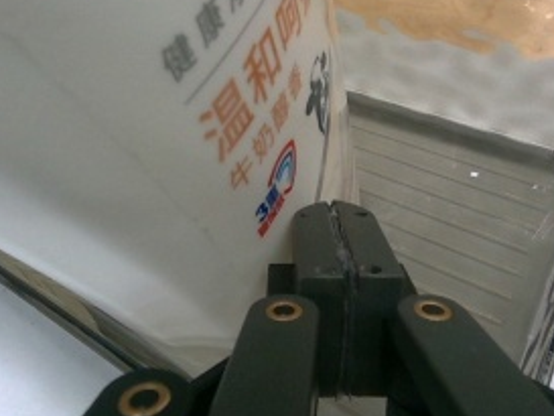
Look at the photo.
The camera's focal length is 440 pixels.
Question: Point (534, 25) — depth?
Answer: The z-distance from the camera to point (534, 25) is 14.4 cm.

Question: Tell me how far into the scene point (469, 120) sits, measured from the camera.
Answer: In this image, the depth of point (469, 120) is roughly 19.1 cm.

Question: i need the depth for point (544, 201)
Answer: Seen from the camera, point (544, 201) lies at a depth of 16.9 cm.

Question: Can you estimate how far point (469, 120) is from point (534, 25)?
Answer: Straight-line distance, point (534, 25) to point (469, 120): 5.2 cm.

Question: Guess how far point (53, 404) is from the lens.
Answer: The range from the camera to point (53, 404) is 17.2 cm.

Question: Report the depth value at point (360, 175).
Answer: Point (360, 175) has a depth from the camera of 19.3 cm.

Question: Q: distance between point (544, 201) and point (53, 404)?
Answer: The actual distance between point (544, 201) and point (53, 404) is close to 20.7 cm.

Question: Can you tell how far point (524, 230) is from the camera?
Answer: In this image, the depth of point (524, 230) is roughly 16.6 cm.

